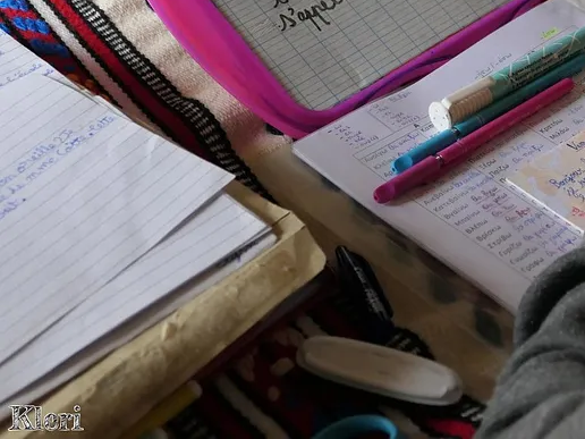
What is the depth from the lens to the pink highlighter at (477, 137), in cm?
153.8
